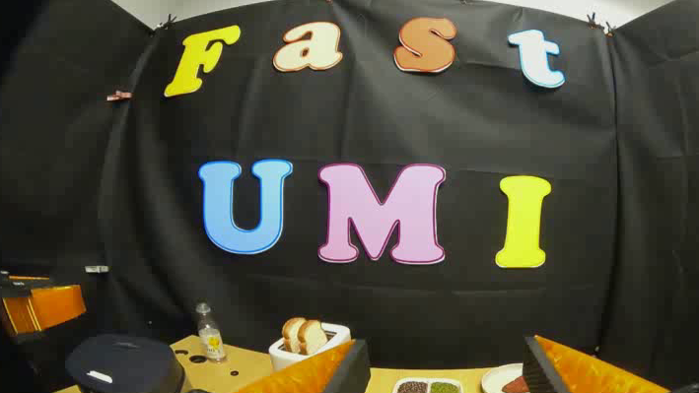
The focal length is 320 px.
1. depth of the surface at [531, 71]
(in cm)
90.6 centimeters
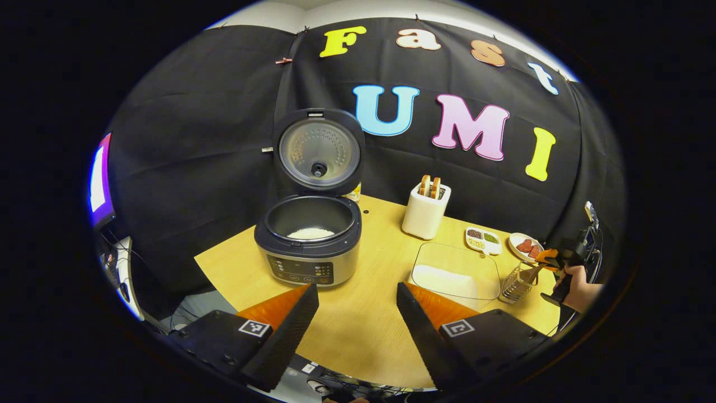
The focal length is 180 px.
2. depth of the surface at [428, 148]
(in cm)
72.3 centimeters
